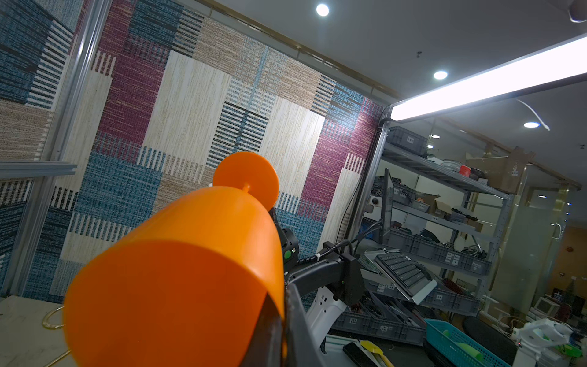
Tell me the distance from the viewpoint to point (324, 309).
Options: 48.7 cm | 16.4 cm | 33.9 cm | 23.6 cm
48.7 cm
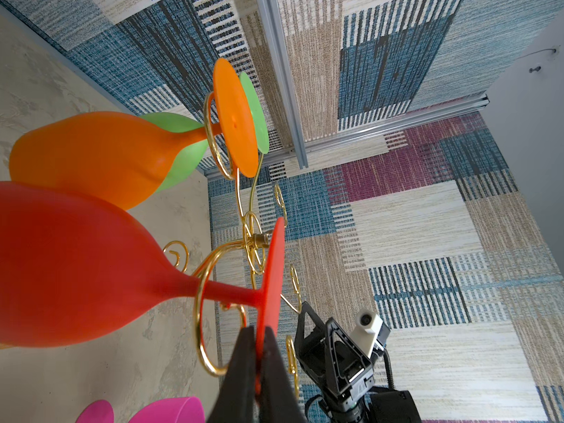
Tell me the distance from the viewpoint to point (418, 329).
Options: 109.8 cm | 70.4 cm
70.4 cm
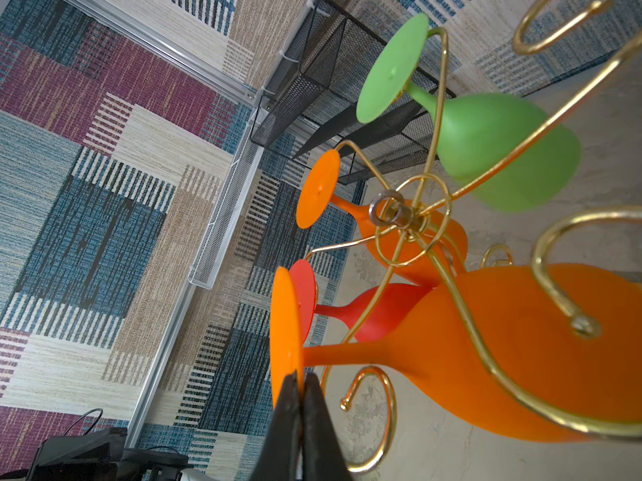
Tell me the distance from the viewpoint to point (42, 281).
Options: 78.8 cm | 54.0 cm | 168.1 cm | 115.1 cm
54.0 cm
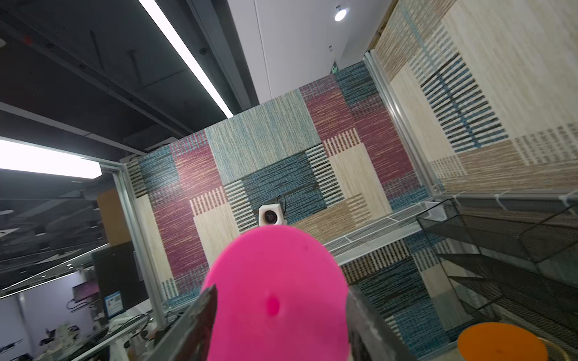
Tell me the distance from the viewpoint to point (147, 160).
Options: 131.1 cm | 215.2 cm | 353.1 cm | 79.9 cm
79.9 cm
